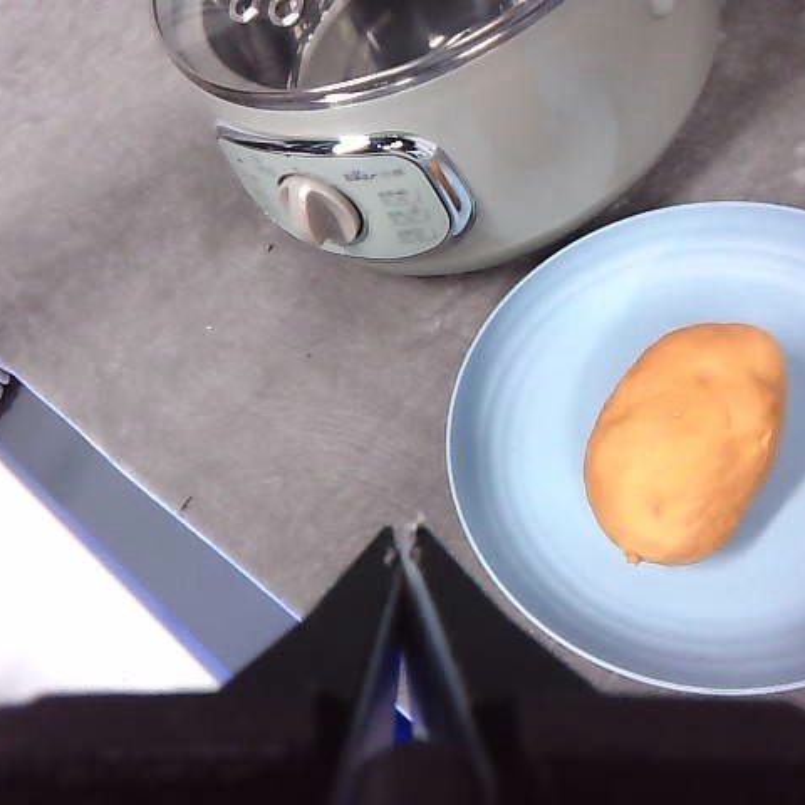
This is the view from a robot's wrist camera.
**If this image were mirrored left-to-right, would the knob then be to the left or right of the potato?**
right

**Which way should the camera turn, right or left, for the potato to still be visible after whatever is at the centre of the current view has left the frame?**
right

**Sorting the image centre and the lid by x descending, which comes first, the centre or the object?**
the centre

**If y coordinates were measured upward from the bottom edge of the photo, which of the potato or the lid would have the smaller y?**
the potato

**Working up from the photo's lower edge, would the lid be met sooner than the potato?**
no

**Holding which one near the lens would let the robot see less of the scene, the knob or the potato?**
the potato

